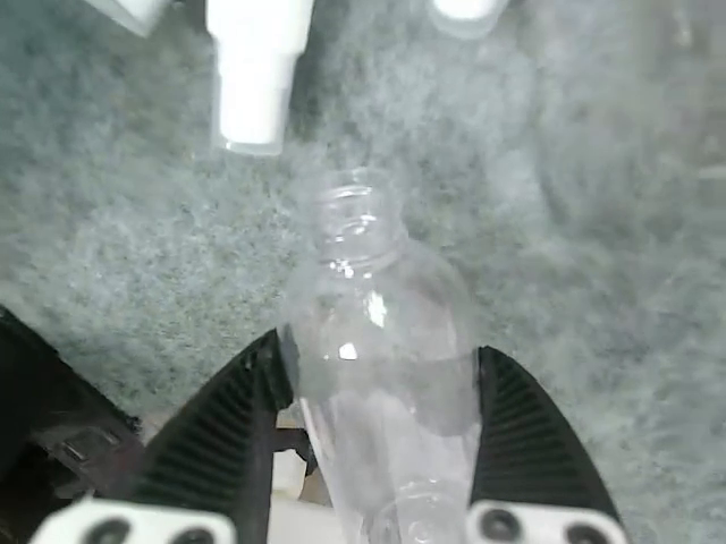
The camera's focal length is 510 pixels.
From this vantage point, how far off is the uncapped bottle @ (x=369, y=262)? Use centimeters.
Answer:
13cm
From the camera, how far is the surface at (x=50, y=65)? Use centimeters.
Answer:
13cm
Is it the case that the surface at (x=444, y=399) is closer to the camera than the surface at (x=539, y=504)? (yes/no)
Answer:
no
